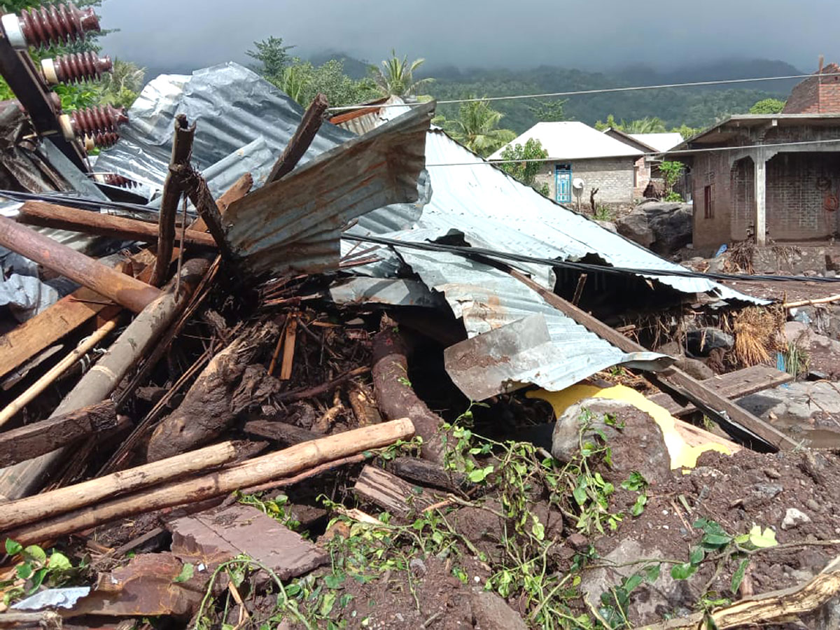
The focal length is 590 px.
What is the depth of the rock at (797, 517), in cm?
311.5
